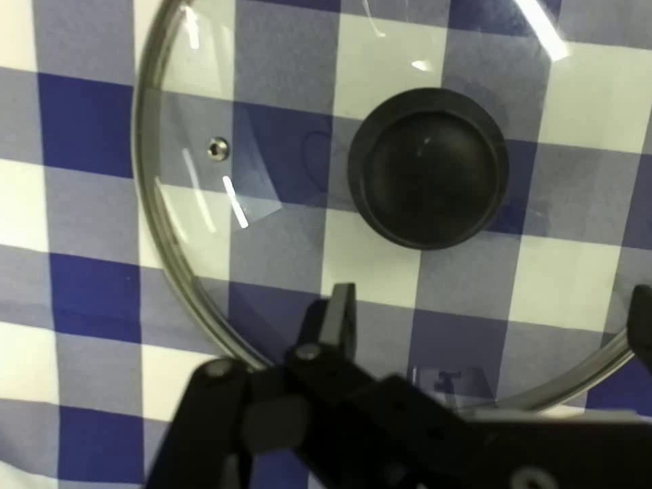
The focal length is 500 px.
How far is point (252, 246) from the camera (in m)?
0.23
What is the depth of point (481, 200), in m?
0.17
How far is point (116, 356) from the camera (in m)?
0.25
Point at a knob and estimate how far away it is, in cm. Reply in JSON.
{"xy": [429, 168], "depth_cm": 16.4}
